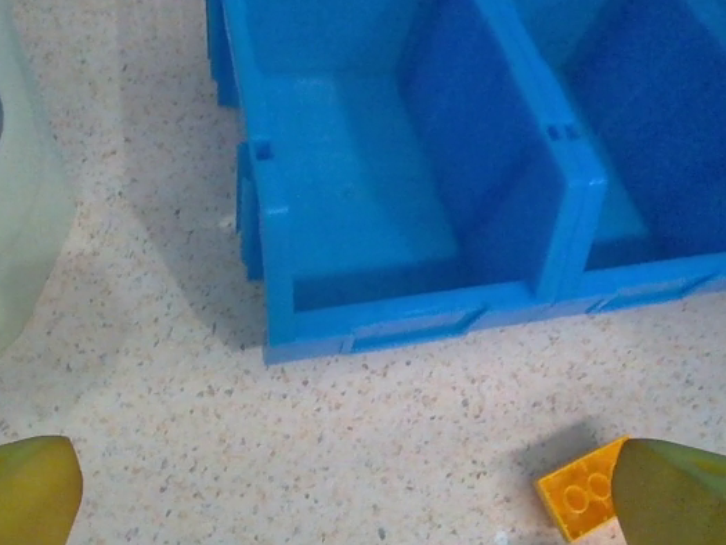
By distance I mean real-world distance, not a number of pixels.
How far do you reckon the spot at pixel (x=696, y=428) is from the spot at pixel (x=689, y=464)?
30.6 centimeters
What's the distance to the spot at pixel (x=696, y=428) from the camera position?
33.6 centimeters
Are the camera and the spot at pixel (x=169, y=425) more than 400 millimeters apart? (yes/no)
No
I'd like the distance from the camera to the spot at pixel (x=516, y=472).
29.8 centimeters
